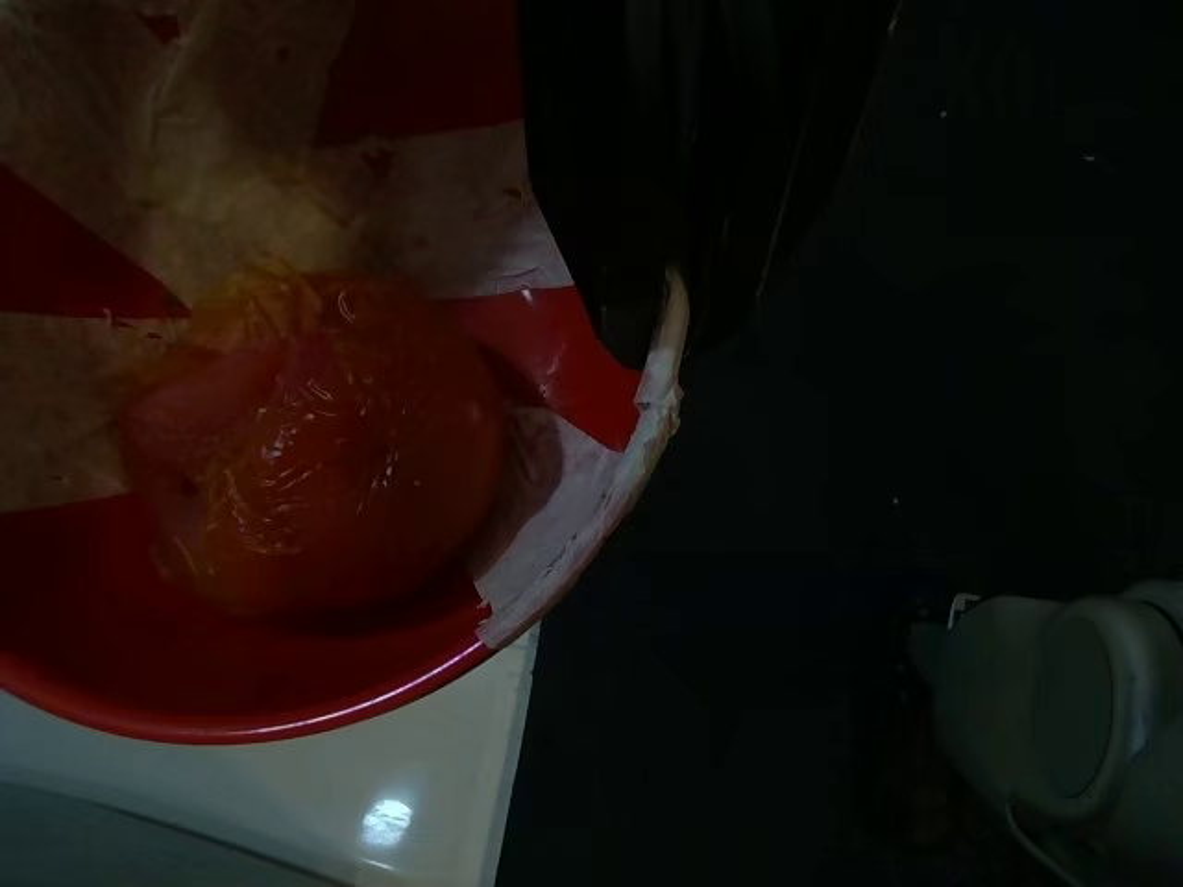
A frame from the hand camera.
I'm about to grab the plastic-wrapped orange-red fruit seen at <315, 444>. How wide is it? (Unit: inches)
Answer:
about 2.9 in
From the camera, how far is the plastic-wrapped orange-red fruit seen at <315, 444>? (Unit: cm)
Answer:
about 13.2 cm
